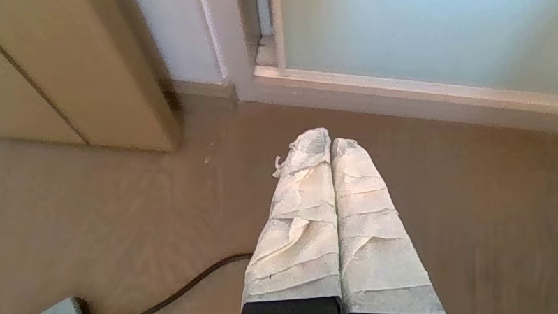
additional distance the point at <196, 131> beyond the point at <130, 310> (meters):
0.130
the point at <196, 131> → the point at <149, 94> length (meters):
0.193
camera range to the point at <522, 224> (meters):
0.719
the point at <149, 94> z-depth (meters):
0.633
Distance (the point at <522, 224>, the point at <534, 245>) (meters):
0.036
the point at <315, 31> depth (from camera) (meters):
0.679
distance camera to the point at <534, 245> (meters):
0.704
